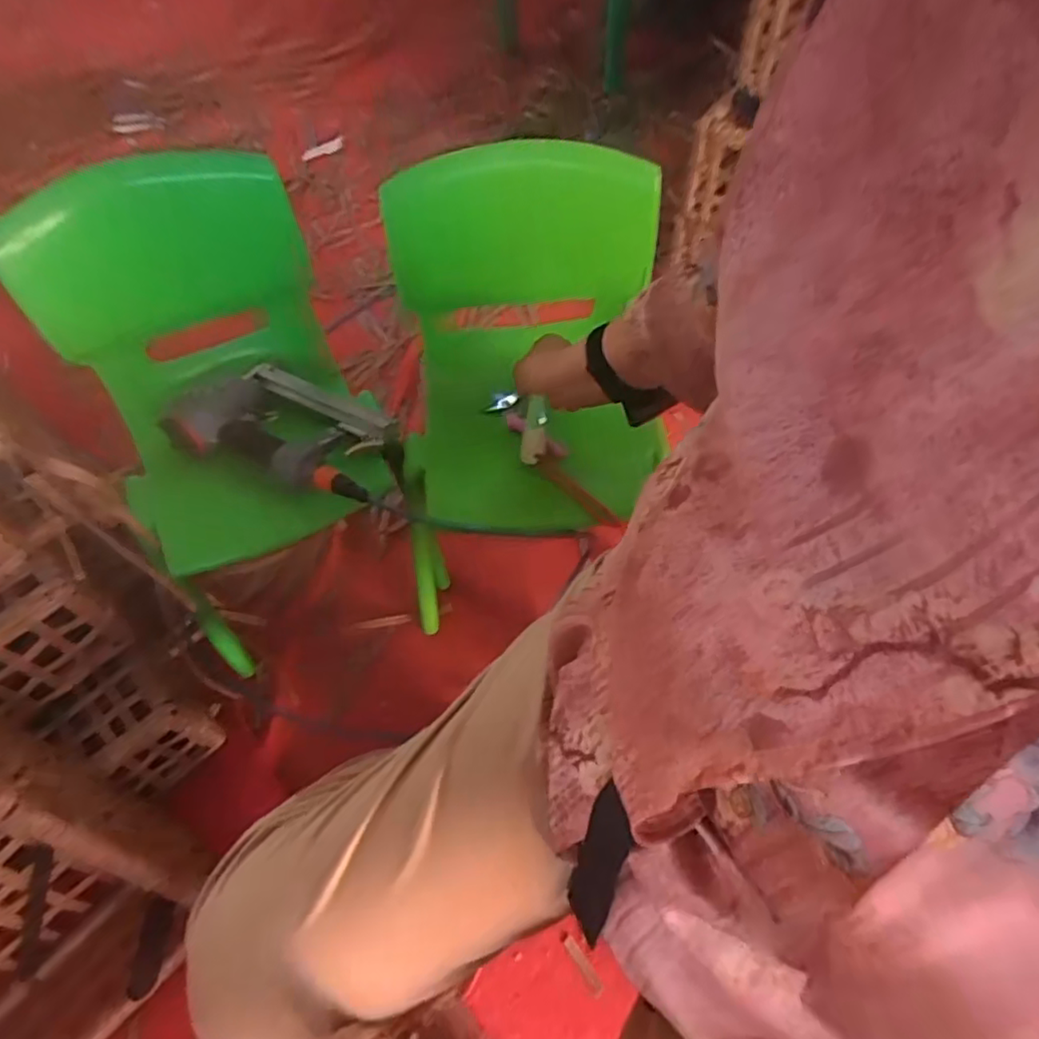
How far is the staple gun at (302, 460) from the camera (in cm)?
80.6
